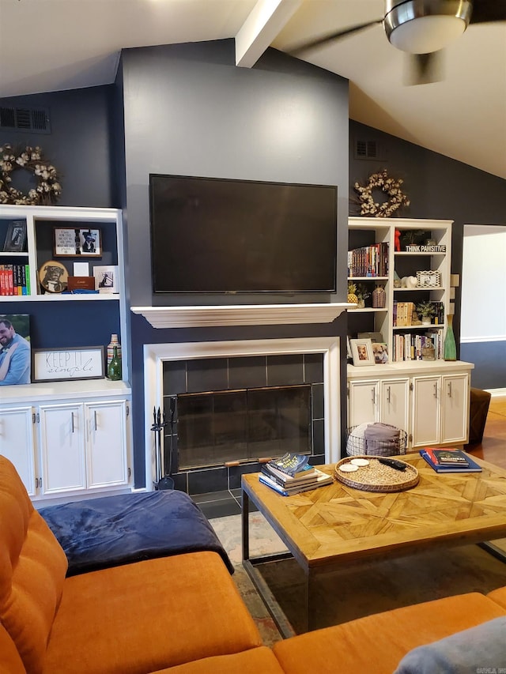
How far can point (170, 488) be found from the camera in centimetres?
347

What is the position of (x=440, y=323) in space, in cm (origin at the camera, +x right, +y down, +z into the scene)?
(176, -13, 475)

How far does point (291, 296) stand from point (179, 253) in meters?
0.90

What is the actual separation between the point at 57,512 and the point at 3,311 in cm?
196

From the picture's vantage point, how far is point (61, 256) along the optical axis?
3803 mm

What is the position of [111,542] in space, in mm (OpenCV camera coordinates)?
(-580, 841, 2068)

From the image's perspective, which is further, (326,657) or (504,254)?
(504,254)

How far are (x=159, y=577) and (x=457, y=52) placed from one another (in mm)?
3410

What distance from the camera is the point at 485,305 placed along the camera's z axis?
21.8ft

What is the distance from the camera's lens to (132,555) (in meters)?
1.98

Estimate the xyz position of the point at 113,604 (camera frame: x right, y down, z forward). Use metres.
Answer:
(-0.47, 0.90, 1.69)

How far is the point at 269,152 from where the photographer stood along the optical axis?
12.0ft

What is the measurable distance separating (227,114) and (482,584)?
3.26m

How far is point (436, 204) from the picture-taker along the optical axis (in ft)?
15.9

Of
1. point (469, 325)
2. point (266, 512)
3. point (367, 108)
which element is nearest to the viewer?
point (266, 512)

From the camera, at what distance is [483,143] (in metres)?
4.35

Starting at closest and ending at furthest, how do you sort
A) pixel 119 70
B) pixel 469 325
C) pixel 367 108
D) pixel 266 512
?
pixel 266 512 < pixel 119 70 < pixel 367 108 < pixel 469 325

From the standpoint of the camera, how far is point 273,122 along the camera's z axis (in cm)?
366

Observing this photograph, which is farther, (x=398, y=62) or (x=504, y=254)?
(x=504, y=254)

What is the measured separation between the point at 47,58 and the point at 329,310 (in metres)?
2.50

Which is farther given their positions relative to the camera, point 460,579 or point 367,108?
point 367,108

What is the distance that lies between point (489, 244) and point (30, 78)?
5.61 meters

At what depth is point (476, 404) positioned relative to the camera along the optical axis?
472 centimetres
